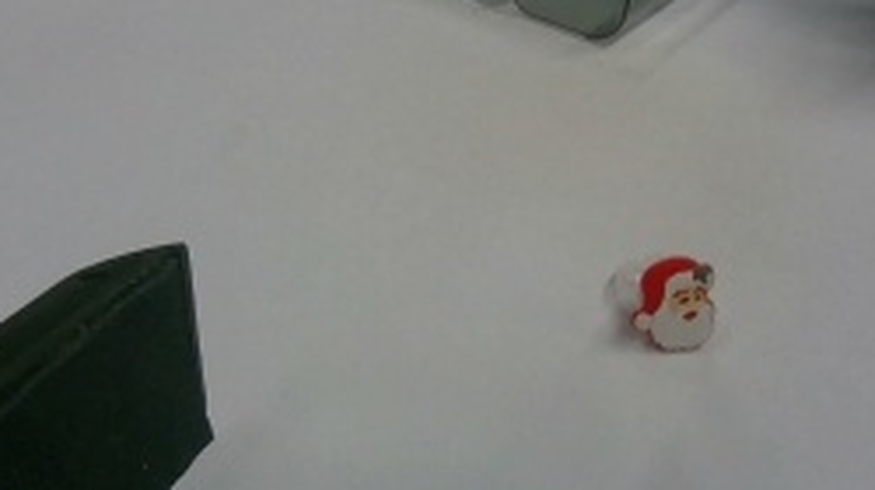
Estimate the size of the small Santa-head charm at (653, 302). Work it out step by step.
Physical size: about 2.6 cm
Edges: (617, 302), (712, 302)
Apparent size = 712 - 617 = 95 px
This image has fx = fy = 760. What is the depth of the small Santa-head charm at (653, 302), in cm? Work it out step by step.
Distance = focal length * physical size / apparent size = 760 * 2.6 / 95 = 20.8 cm
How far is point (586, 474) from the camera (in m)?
0.173
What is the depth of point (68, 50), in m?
0.291
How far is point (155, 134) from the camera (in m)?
0.255
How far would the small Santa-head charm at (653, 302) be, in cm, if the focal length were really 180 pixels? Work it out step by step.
Distance = focal length * physical size / apparent size = 180 * 2.6 / 95 = 4.9 cm
